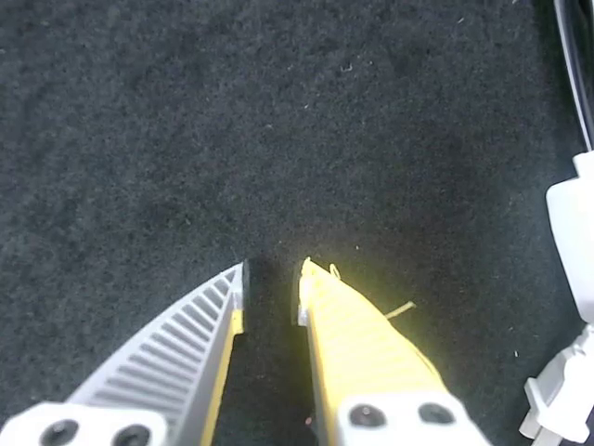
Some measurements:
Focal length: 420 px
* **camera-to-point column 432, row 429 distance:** 3 inches.
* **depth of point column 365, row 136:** 5 inches.
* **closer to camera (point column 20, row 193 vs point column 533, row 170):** Point column 20, row 193.
